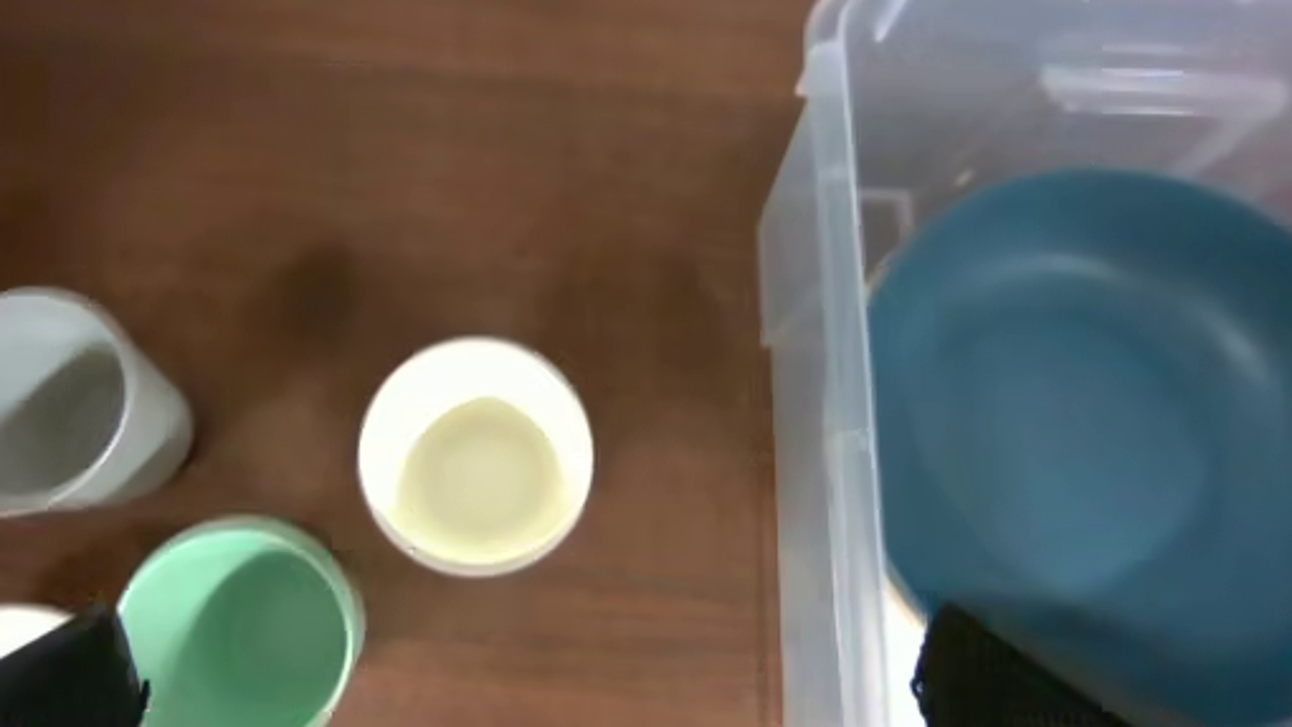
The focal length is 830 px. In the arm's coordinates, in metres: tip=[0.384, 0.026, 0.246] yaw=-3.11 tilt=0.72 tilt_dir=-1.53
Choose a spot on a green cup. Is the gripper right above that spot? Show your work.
Green cup: at (239, 609)
Spot straight below the gripper: (535, 600)
Error right in the picture ~ -0.121 m
Error up in the picture ~ -0.004 m
Picture right, in the arm's axes = (cos(yaw), sin(yaw)) = (cos(-3.11), sin(-3.11)) = (-1.000, -0.032)
Picture up, in the arm's axes = (-sin(yaw), cos(yaw)) = (0.032, -1.000)
Move = error right * picture right + error up * picture up = -0.121 * (-1.000, -0.032) + (-0.004) * (0.032, -1.000) = (0.121, 0.008) m
Goal = tip + move = (0.384, 0.026) + (0.121, 0.008) = (0.505, 0.034) m
Distance to move = sqrt(0.121**2 + 0.008**2) = 0.121 m
Lined up (within 0.02 m)? 0.121 >= 0.02, so no
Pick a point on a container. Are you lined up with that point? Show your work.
Container: at (994, 77)
Spot straight below the gripper: (535, 600)
Error right in the picture ~ 0.161 m
Error up in the picture ~ 0.181 m
Picture right, in the arm's axes = (cos(yaw), sin(yaw)) = (cos(-3.11), sin(-3.11)) = (-1.000, -0.032)
Picture up, in the arm's axes = (-sin(yaw), cos(yaw)) = (0.032, -1.000)
Move = error right * picture right + error up * picture up = 0.161 * (-1.000, -0.032) + 0.181 * (0.032, -1.000) = (-0.155, -0.186) m
Goal = tip + move = (0.384, 0.026) + (-0.155, -0.186) = (0.229, -0.160) m
Distance to move = sqrt((-0.155)**2 + (-0.186)**2) = 0.242 m
Lined up (within 0.02 m)? 0.242 >= 0.02, so no
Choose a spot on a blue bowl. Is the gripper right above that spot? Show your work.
Blue bowl: at (1110, 317)
Spot straight below the gripper: (535, 600)
Error right in the picture ~ 0.240 m
Error up in the picture ~ 0.116 m
Picture right, in the arm's axes = (cos(yaw), sin(yaw)) = (cos(-3.11), sin(-3.11)) = (-1.000, -0.032)
Picture up, in the arm's axes = (-sin(yaw), cos(yaw)) = (0.032, -1.000)
Move = error right * picture right + error up * picture up = 0.240 * (-1.000, -0.032) + 0.116 * (0.032, -1.000) = (-0.236, -0.124) m
Goal = tip + move = (0.384, 0.026) + (-0.236, -0.124) = (0.148, -0.098) m
Distance to move = sqrt((-0.236)**2 + (-0.124)**2) = 0.267 m
Lined up (within 0.02 m)? 0.267 >= 0.02, so no
